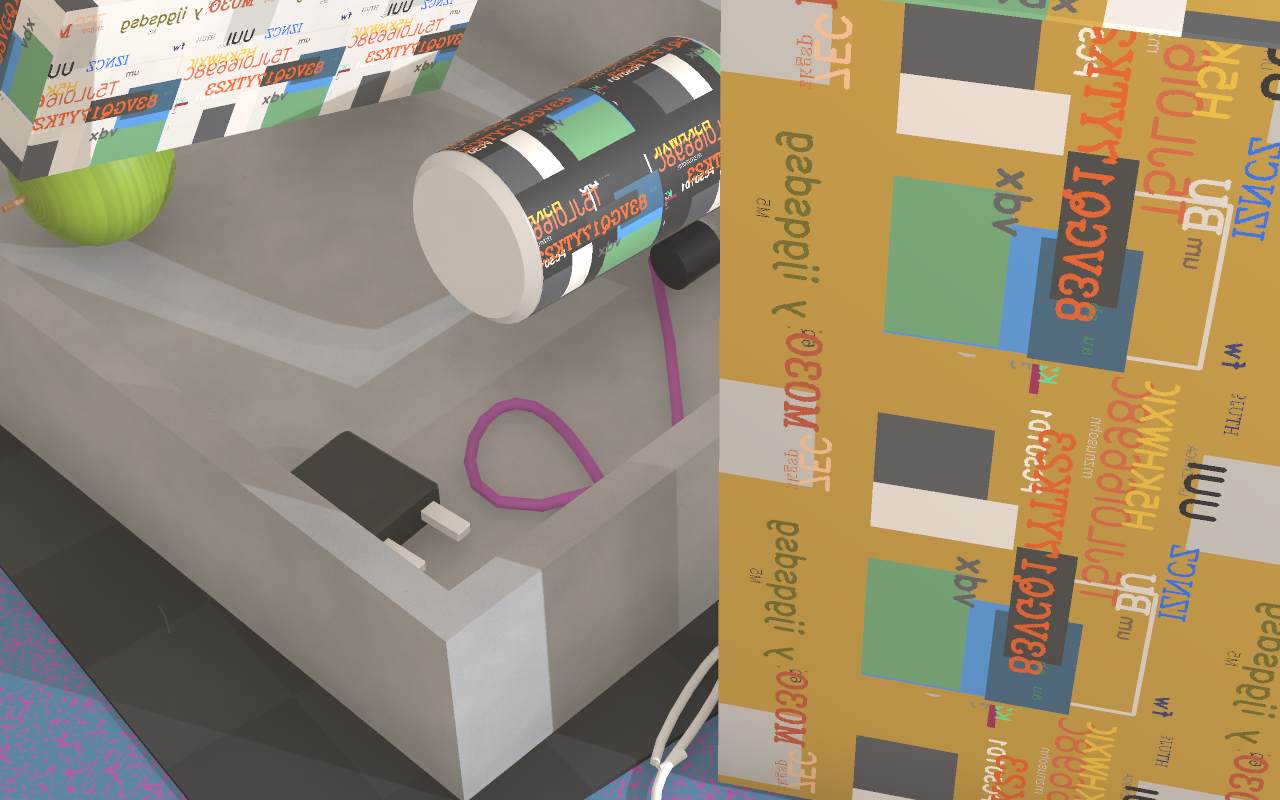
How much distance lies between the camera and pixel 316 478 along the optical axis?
80.0cm

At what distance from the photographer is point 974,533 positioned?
2.054ft

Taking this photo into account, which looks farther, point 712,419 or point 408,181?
point 408,181

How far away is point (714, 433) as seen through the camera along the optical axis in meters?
0.732

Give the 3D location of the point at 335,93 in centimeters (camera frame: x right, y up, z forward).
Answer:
(-11.9, 12.0, 92.6)

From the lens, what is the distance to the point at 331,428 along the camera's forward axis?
0.842 metres

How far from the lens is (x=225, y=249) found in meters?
0.916

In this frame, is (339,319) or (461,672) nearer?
(461,672)

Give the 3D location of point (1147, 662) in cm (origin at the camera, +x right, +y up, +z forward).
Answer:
(13.8, -7.1, 64.3)

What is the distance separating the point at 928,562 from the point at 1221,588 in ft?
0.253

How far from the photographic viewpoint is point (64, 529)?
31.97 inches

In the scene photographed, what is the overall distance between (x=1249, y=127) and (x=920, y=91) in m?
0.073

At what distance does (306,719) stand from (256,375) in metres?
0.162

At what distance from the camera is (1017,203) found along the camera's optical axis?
55.0 centimetres

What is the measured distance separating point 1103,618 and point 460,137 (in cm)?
42.0

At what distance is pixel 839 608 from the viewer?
659mm

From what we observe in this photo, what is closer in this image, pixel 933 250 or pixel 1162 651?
pixel 933 250

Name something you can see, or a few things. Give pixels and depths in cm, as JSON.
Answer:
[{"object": "can", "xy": [574, 181], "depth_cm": 81.7}, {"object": "cap", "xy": [686, 255], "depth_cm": 87.6}]
